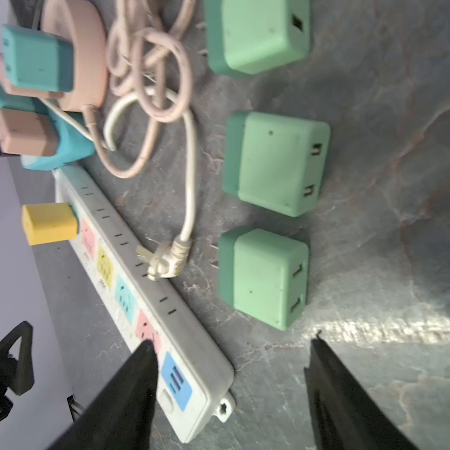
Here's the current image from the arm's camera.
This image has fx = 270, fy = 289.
What distance along the pointing axis separates the jaws from the yellow plug at (50, 221), in cm?
=> 17.6 cm forward.
Please tell me the depth of the white power strip at (150, 312) as seen from the camera. I need it in cm.
=> It's about 22.2 cm away.
How far left/right must the TCP travel to sit in line with the white power strip at (150, 312), in cm?
=> Something like 6.6 cm to the left.
Is it a move to the right to line the TCP up with the yellow plug at (50, 221)? Write 1 for yes and 0 for no.
=> 0
